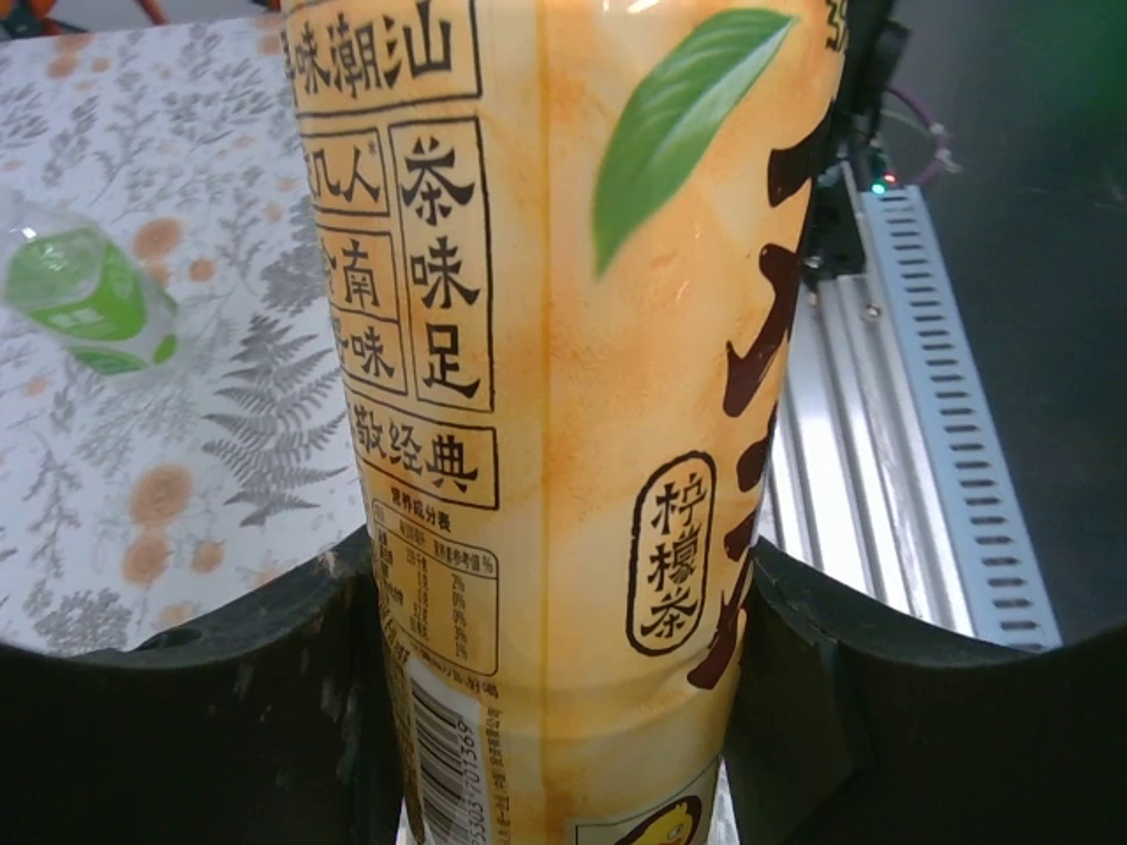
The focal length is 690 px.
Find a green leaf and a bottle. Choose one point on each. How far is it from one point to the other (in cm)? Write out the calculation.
Green leaf: at (675, 113), depth ≈ 5.3 cm
Bottle: at (67, 280), depth ≈ 37.4 cm
Offset across the image ≈ 28.2 cm
Depth offset = 37.4 - 5.3 = 32.1 cm
Total distance = √(offset across the image² + depth offset²) = √(28.2² + 32.1²) = 42.7 cm
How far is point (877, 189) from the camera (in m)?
0.48
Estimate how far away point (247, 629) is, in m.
0.08
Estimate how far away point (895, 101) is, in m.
0.51
